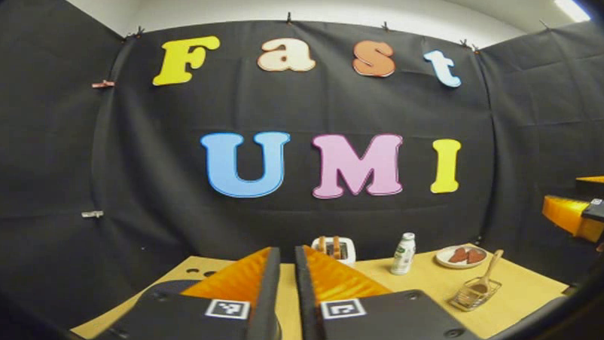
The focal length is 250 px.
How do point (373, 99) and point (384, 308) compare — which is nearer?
point (384, 308)

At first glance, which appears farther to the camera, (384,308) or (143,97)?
(143,97)

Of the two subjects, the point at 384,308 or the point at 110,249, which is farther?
the point at 110,249

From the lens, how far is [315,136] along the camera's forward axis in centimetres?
88.2

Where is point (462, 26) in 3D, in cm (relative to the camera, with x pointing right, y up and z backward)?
(94.9, 89.1, -90.5)

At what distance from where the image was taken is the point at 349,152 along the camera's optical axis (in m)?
0.87

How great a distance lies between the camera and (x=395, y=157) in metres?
0.86

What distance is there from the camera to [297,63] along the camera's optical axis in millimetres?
876

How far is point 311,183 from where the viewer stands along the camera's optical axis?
35.21 inches

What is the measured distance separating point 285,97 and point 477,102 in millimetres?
874

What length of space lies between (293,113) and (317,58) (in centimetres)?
28.1

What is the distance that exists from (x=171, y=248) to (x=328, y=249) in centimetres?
66.4

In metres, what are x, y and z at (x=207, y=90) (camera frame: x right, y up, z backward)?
(-0.371, 0.353, -0.842)

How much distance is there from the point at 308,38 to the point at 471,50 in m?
0.85

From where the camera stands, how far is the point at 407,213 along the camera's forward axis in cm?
85.6

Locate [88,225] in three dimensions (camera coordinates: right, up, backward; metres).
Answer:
(-0.902, -0.303, -0.698)

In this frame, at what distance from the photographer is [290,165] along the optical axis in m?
0.88

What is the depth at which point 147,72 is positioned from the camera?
0.80 metres

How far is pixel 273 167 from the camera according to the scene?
0.89 meters

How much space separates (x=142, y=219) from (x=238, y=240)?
1.401 feet

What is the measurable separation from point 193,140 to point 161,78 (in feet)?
1.13
